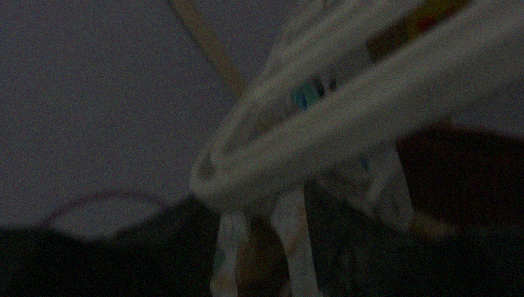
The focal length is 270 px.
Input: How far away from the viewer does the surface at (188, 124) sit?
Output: 75.0 centimetres
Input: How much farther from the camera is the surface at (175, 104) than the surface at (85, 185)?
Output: 14.1 centimetres
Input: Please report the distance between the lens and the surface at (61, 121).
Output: 54.1 centimetres
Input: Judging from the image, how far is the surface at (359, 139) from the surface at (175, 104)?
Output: 70.6 centimetres
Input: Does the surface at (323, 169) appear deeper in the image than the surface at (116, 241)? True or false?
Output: True
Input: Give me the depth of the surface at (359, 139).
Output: 7.7 centimetres
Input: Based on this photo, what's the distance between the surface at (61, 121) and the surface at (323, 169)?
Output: 63.4 centimetres
